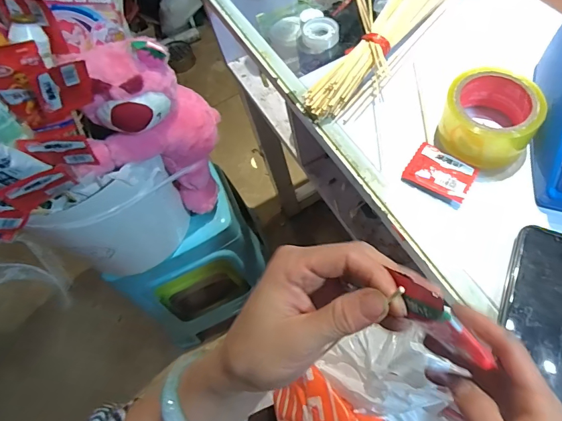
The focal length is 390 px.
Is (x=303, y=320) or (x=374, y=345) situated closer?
(x=303, y=320)

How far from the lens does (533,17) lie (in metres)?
0.49

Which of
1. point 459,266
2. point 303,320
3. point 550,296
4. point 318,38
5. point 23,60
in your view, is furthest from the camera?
point 318,38

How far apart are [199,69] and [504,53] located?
58.77 inches

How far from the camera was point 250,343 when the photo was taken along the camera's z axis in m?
0.22

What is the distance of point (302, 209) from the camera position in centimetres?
122.9

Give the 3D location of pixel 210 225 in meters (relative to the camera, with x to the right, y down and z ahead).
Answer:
(-0.134, 0.029, 0.806)

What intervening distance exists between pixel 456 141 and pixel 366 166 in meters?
0.10

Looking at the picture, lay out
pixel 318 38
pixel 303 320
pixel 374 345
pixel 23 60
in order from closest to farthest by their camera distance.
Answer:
pixel 303 320 → pixel 374 345 → pixel 23 60 → pixel 318 38

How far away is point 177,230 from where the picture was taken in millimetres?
799

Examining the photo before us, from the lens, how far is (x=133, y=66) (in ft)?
1.78

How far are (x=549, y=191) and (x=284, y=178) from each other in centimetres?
83.6

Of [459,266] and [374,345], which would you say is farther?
[374,345]

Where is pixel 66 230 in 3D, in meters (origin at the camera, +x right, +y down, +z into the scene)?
(-0.301, 0.027, 0.613)

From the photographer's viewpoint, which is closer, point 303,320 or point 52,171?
point 303,320

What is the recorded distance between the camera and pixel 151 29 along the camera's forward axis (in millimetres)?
1742

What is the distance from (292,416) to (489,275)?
0.881 feet

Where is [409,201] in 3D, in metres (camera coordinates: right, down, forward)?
(0.138, -0.010, 0.396)

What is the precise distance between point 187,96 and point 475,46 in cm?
44.2

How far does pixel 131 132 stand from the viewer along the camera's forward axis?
56.8cm

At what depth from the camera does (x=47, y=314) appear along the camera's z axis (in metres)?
1.20

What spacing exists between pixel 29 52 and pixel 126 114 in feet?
0.39

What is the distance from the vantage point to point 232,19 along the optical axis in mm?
583
